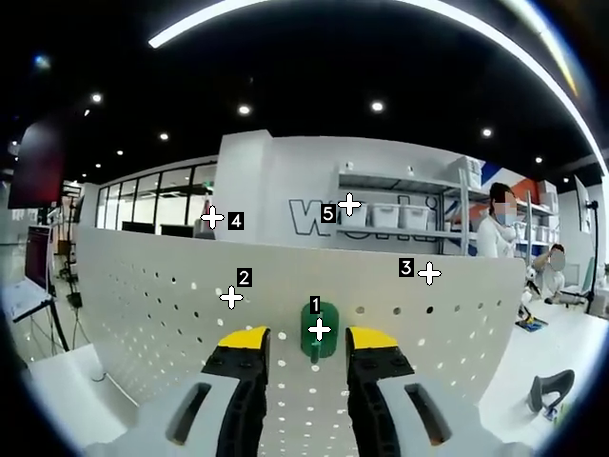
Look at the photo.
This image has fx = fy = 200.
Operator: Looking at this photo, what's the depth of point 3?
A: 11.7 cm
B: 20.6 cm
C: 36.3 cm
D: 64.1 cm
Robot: A
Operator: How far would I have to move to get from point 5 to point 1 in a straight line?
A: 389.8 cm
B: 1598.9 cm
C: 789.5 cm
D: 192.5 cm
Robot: D
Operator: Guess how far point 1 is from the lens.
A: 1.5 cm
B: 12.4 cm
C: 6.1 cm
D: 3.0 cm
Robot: B
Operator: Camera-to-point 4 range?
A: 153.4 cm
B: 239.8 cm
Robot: B
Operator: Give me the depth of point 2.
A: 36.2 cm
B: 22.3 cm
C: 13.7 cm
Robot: C
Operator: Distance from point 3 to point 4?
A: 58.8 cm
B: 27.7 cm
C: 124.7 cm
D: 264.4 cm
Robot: D
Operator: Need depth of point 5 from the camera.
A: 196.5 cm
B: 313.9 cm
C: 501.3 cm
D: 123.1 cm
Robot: A
